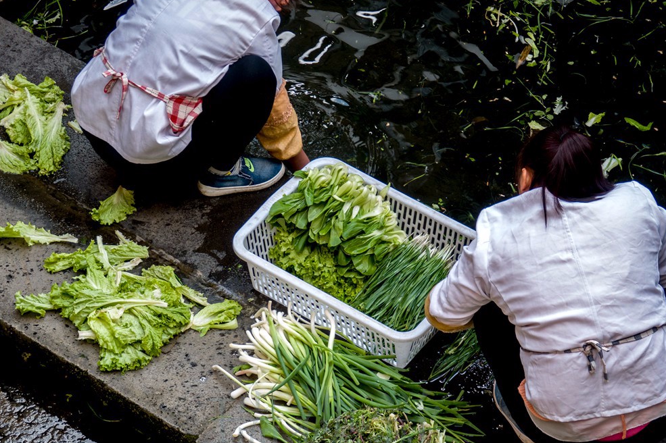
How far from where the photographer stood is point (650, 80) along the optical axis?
480cm

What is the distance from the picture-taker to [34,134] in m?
4.33

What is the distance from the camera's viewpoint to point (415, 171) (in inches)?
182

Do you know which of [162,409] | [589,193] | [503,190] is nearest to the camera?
[589,193]

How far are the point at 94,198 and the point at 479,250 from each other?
218cm

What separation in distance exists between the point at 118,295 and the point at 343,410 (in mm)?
1129

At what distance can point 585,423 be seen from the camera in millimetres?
2926

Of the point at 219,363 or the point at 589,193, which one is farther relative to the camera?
the point at 219,363

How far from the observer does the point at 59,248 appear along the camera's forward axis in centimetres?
395

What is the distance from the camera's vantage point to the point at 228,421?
3379 millimetres

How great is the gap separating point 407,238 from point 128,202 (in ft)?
4.57

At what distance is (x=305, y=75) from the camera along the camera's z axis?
4995 mm

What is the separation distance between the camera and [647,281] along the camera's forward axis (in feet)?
9.13

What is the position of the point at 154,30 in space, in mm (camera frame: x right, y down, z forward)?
(-747, -797, 3520)

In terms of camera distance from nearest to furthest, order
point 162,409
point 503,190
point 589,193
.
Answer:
point 589,193, point 162,409, point 503,190

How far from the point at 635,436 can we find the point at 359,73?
2723mm

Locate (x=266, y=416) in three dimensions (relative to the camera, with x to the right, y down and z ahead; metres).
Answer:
(-0.27, 0.80, 3.36)

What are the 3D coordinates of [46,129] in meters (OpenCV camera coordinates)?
(-1.49, -0.48, 4.36)

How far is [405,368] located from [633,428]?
1.04 meters

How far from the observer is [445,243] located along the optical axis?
4.00m

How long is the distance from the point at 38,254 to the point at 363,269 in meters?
1.54

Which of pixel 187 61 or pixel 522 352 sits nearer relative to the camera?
pixel 522 352
